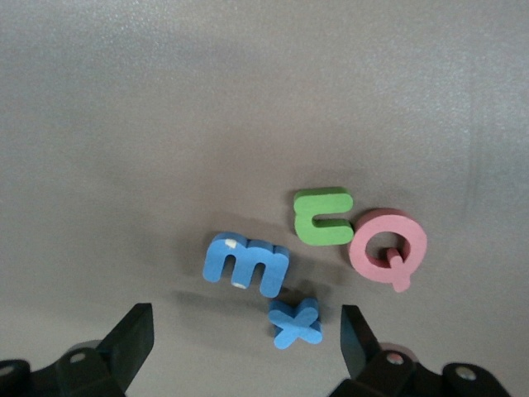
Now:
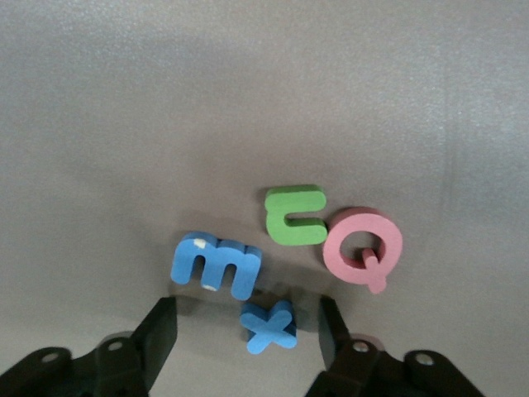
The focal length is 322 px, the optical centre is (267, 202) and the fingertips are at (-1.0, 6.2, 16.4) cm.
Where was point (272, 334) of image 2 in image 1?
[299, 330]
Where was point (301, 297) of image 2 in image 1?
[326, 294]
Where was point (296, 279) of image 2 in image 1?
[321, 278]
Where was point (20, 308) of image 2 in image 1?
[59, 303]
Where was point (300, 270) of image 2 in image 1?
[326, 268]
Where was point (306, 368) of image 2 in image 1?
[329, 362]
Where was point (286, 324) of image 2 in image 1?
[312, 321]
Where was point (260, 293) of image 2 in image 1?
[287, 290]
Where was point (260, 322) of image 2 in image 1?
[287, 318]
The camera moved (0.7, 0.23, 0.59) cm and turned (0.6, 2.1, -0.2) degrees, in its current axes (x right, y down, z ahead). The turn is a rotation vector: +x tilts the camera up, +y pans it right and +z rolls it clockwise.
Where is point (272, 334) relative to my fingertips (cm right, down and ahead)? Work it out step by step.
Match in image 1: (299, 330)
Lens distortion: small
Corrected for the turn = (299, 330) rotated by (-0.6, -2.1, 0.2) degrees = (287, 334)
Disparity in x = 287 − 272 = 15 px
Pixels from centre = 287 − 267 = 20 px
Depth = (focal length × move right − pixels from centre × move ahead) ÷ disparity = (322 × 0.7 − 20 × 0.59) ÷ 15 = (225.4 − 11.8) ÷ 15 = 213.6 ÷ 15 = 14.2 cm
Right of the camera = (x − centre x) × depth ÷ focal length = (272 − 267) × 14.2 ÷ 322 = 0.2 cm
Down from the camera = (y − centre y) × depth ÷ focal length = (334 − 202) × 14.2 ÷ 322 = 5.8 cm
Offset = (right, down, depth) − fingertips = (0.2, 5.8, 14.2) − (-1.0, 6.2, 16.4) = (1.2, -0.4, -2.2) cm
Between the fingers? yes
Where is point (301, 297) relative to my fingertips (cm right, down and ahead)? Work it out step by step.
Match in image 1: (326, 294)
Lens distortion: small
Corrected for the turn = (326, 294) rotated by (-0.6, -2.1, 0.2) degrees = (314, 297)
Disparity in x = 314 − 301 = 13 px
Pixels from centre = 314 − 267 = 47 px
Depth = (focal length × move right − pixels from centre × move ahead) ÷ disparity = (322 × 0.7 − 47 × 0.59) ÷ 13 = (225.4 − 27.73) ÷ 13 = 197.67 ÷ 13 = 15.2 cm
Right of the camera = (x − centre x) × depth ÷ focal length = (301 − 267) × 15.2 ÷ 322 = 1.6 cm
Down from the camera = (y − centre y) × depth ÷ focal length = (297 − 202) × 15.2 ÷ 322 = 4.5 cm
Offset = (right, down, depth) − fingertips = (1.6, 4.5, 15.2) − (-1.0, 6.2, 16.4) = (2.6, -1.7, -1.2) cm
Between the fingers? maybe
